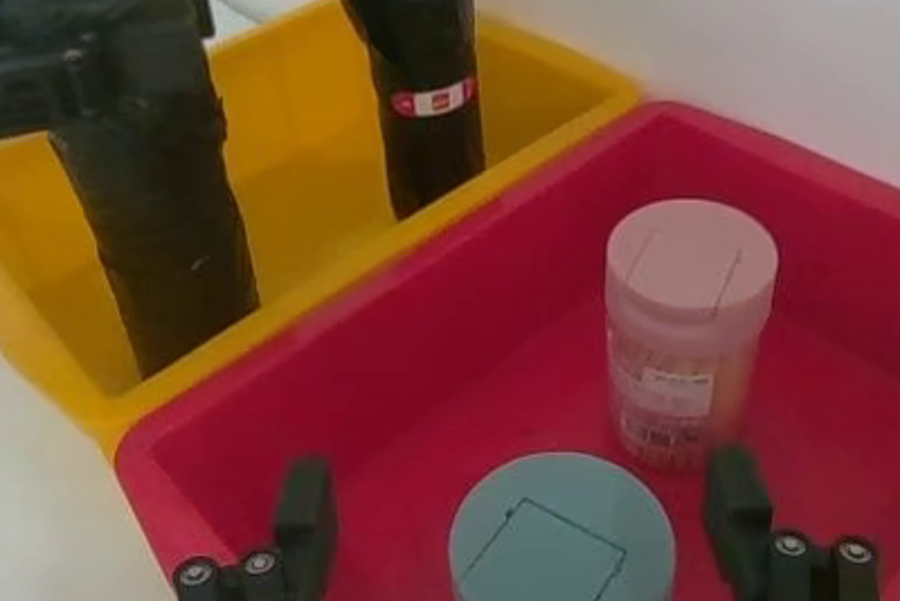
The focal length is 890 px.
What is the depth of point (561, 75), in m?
0.368
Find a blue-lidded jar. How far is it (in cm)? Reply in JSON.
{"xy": [561, 566], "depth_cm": 18.5}
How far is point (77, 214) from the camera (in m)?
0.380
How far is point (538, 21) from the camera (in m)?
0.387
